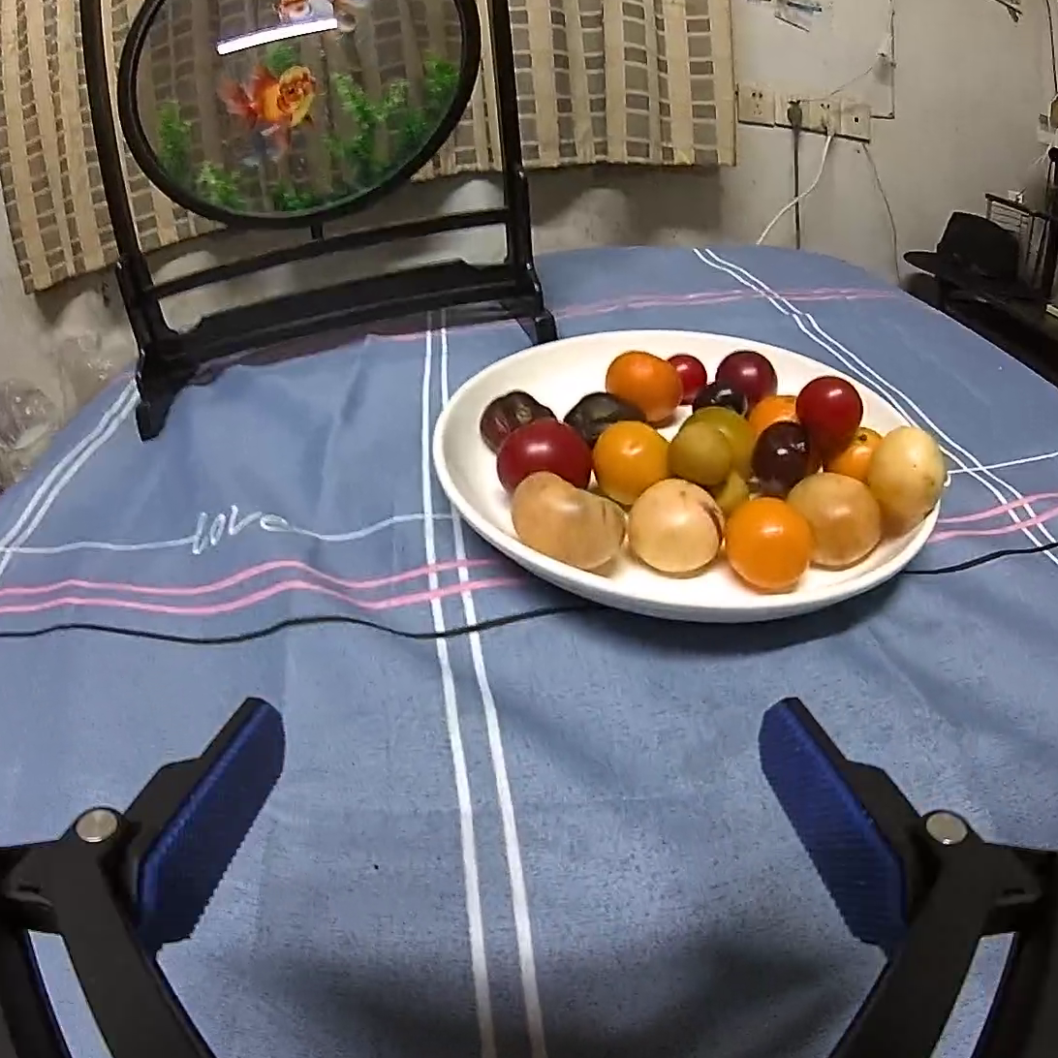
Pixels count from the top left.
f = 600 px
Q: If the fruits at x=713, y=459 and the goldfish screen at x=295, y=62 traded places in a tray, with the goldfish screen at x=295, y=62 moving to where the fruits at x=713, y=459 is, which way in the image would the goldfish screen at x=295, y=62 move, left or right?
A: right
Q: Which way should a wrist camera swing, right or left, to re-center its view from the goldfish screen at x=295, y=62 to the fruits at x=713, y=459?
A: right
